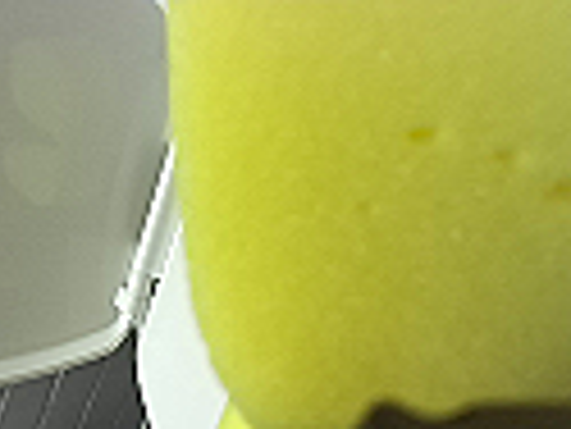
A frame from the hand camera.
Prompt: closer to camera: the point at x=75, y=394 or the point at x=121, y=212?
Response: point at x=121, y=212

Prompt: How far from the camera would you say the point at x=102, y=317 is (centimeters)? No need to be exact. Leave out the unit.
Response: 35

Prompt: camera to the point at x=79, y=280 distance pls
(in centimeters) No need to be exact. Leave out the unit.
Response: 33

